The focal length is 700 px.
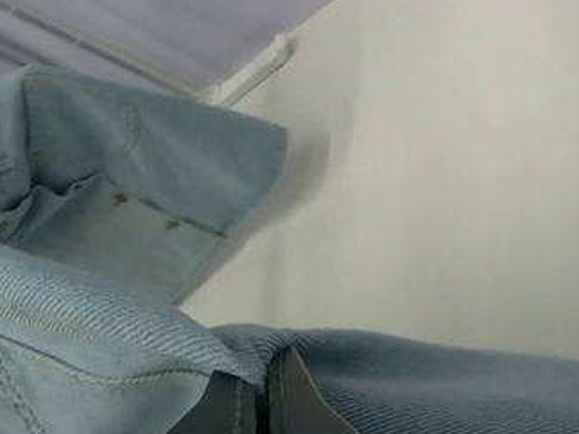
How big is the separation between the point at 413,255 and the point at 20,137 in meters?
0.43

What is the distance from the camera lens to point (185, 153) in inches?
32.59

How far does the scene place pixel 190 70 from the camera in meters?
1.18

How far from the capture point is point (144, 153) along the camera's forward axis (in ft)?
2.66

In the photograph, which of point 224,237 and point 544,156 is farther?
point 224,237

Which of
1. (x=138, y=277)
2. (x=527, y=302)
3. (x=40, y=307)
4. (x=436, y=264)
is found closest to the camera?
(x=40, y=307)

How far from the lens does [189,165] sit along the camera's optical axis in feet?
2.76

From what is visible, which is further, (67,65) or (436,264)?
(67,65)

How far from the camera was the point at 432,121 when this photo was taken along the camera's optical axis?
758 mm

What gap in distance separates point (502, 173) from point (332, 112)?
0.31m

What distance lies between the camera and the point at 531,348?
1.852 ft

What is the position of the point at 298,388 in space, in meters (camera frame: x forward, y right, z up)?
(0.114, 0.001, -0.028)

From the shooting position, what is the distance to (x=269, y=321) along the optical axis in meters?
0.85

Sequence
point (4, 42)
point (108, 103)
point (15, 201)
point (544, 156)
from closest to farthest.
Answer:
1. point (544, 156)
2. point (108, 103)
3. point (15, 201)
4. point (4, 42)

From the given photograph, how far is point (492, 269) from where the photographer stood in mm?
625

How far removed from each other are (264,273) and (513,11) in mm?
418

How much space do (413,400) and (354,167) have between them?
70.2 centimetres

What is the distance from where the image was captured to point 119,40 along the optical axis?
1108 mm

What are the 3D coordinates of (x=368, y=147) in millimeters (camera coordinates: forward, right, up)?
(828, 92, 79)

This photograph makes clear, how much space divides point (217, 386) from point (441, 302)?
0.56m

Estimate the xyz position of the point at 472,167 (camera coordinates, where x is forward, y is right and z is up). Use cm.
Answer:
(68.9, 17.7, 4.7)

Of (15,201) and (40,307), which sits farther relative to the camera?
(15,201)

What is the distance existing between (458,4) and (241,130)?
0.28 metres
